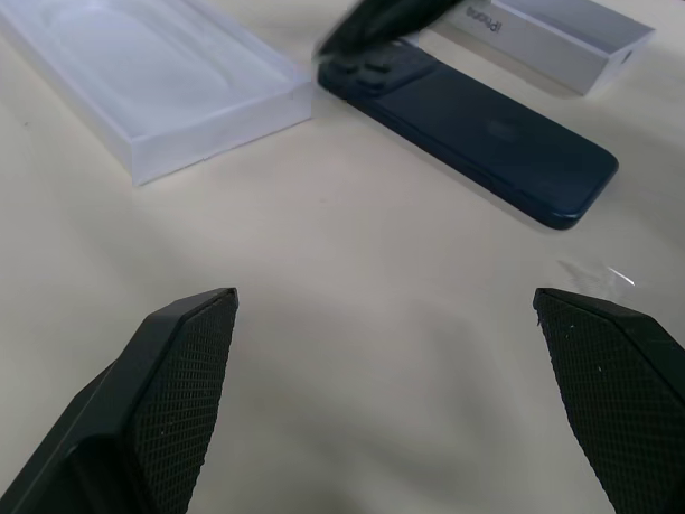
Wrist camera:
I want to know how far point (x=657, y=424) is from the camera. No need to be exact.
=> I'd estimate 6 centimeters.
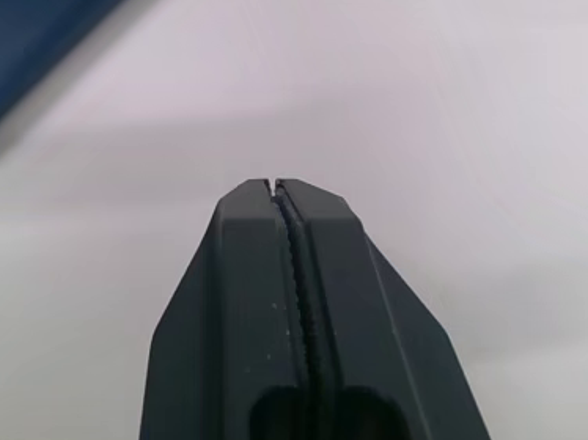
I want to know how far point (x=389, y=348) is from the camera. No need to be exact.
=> I'd estimate 6 centimeters.
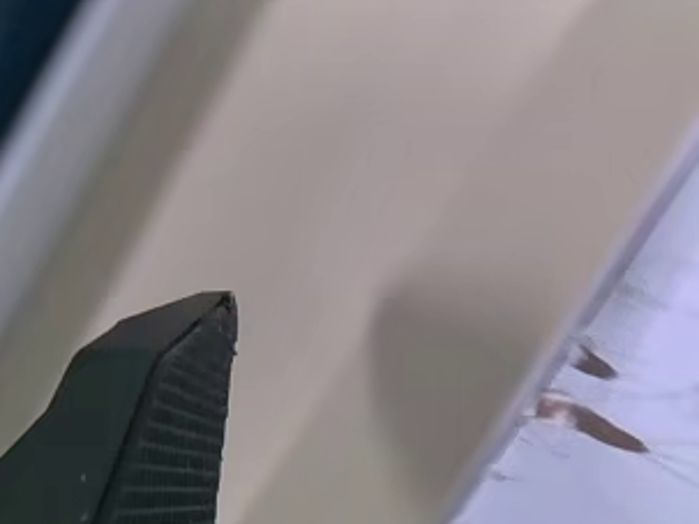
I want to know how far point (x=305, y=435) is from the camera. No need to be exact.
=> I'd estimate 12 centimeters.
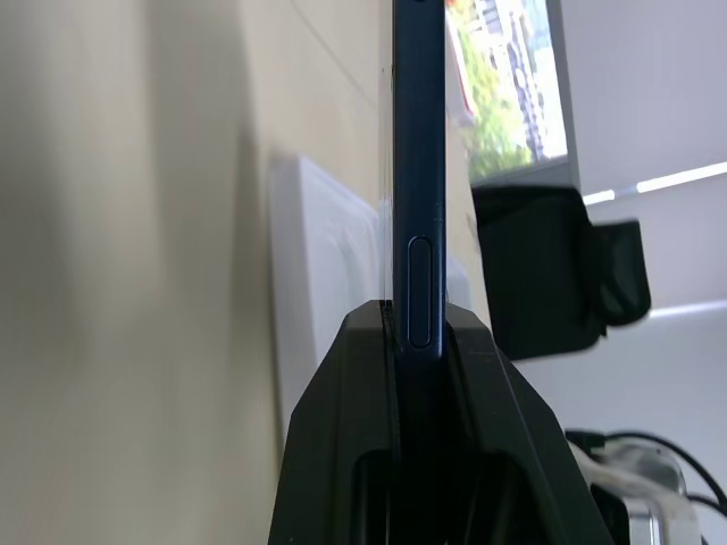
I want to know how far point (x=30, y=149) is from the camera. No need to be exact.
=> I'd estimate 12 centimeters.
